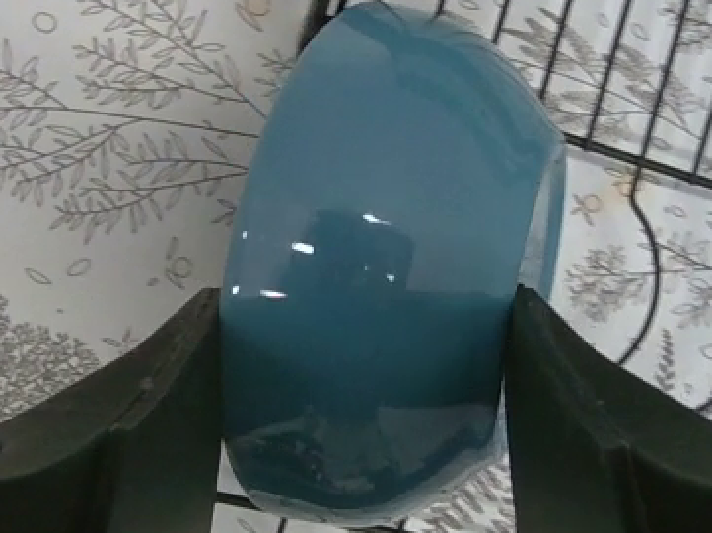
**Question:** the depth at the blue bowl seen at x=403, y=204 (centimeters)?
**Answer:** 12.5 centimeters

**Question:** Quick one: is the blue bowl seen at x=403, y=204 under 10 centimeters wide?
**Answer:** yes

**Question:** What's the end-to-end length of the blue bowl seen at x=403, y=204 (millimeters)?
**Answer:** 94 millimeters

